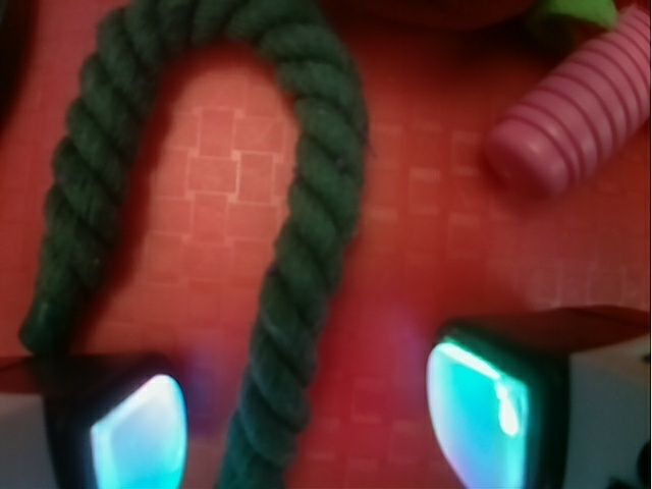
1. From this vantage point, how far off is the surface at (213, 405)? Use a full sentence.
Seen from the camera, the surface at (213, 405) lies at a depth of 0.062 meters.
2. Please report the distance between the lens and the surface at (556, 224). Use a full sentence.
The surface at (556, 224) has a depth from the camera of 0.066 meters.
3. In this photo, does the surface at (541, 73) lie less than 0.029 meters from the point the shot was taken from? Reply YES or NO.
NO
4. is the surface at (415, 278) further away than 0.03 meters from cam
Reply YES or NO.
YES
5. So how far away from us is the surface at (158, 304) in this picture? Use a full sentence.
The surface at (158, 304) sits 0.062 meters from the camera.
6. Depth to the surface at (437, 91), please. Use a full sentence.
Measured from the camera, the surface at (437, 91) is 0.066 meters away.
